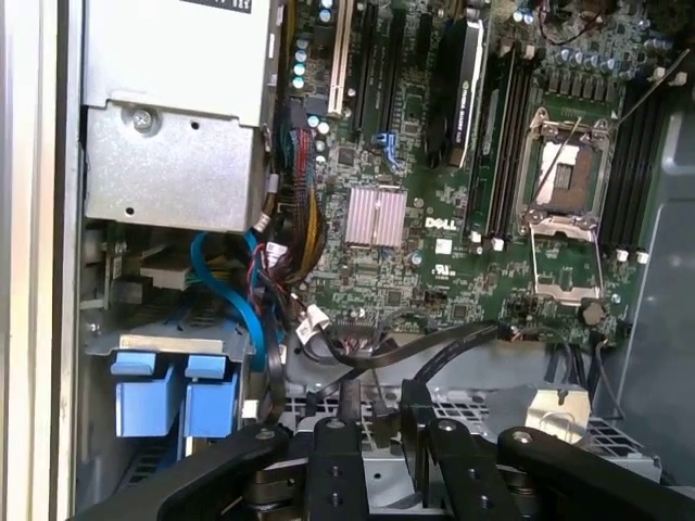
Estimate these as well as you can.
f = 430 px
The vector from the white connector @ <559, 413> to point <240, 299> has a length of 22.7 cm.
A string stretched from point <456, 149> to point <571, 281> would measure 18.8 cm.
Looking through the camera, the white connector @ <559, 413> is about 29.1 cm away.
